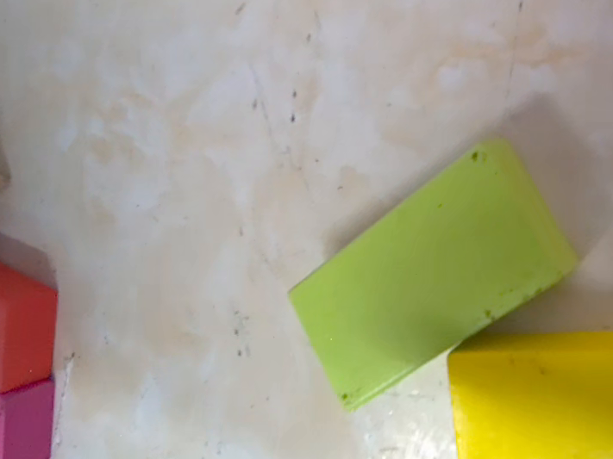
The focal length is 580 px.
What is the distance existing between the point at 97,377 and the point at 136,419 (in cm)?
2.0

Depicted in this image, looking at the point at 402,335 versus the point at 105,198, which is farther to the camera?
the point at 105,198

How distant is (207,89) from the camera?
0.17m

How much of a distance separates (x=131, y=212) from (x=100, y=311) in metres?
0.03

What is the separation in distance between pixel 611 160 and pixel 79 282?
0.17 metres

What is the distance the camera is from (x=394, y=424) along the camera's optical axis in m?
0.15

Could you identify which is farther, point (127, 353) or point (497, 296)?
point (127, 353)

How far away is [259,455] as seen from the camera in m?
0.18

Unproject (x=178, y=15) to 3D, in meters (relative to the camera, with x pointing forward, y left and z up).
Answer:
(0.178, 0.033, 0.056)

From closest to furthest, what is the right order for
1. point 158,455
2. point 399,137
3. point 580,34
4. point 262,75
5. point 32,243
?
point 580,34, point 399,137, point 262,75, point 158,455, point 32,243

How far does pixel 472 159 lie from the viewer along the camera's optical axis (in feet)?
0.37

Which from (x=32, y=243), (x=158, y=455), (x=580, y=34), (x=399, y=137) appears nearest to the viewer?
(x=580, y=34)

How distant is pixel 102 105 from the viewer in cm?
20.2

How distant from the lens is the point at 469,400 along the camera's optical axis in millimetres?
117

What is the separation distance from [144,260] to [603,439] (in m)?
0.14

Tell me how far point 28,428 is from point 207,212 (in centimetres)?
10.1

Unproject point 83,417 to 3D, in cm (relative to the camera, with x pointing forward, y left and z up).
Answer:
(22.4, 6.8, -5.7)

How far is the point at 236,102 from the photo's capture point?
169 millimetres

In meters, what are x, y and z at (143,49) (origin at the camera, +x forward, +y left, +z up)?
(0.188, 0.044, 0.049)

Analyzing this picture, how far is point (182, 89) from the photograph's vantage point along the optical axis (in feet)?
0.59

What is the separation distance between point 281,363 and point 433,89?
0.08 m

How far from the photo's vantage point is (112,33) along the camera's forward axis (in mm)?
196

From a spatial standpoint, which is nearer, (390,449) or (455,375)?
(455,375)
